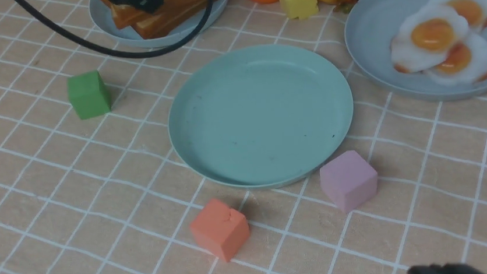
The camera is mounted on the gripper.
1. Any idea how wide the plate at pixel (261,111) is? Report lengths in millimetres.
186mm.
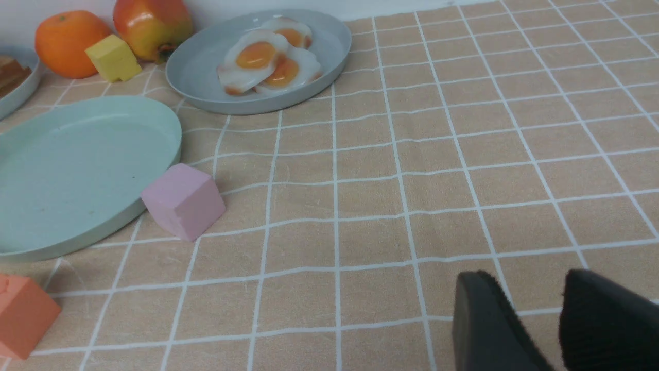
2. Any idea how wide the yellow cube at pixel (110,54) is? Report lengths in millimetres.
39mm.
